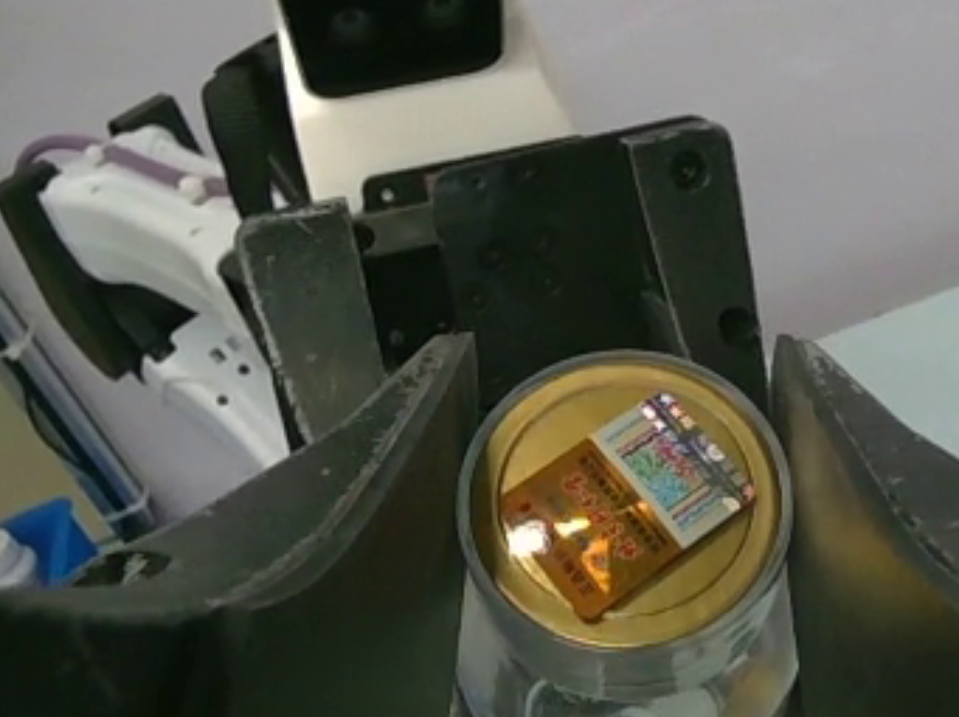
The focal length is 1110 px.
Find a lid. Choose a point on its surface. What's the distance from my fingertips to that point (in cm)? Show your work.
Where the fingertips would meet: at (625, 362), depth: about 14.9 cm
Lid: at (569, 400), depth: about 14.0 cm
Ahead = object depth - fingertip depth = 14.0 - 14.9 = -0.9 cm
Right of the fingertips: about -0.7 cm
Down from the fingertips: about 0.4 cm
Total distance = sqrt(ahead^2 + right^2 + down^2) = sqrt((-0.9)^2 + (-0.7)^2 + 0.4^2) = 1.2 cm
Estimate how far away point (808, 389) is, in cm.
12.4
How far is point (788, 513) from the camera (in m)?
0.132
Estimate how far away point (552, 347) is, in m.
0.229
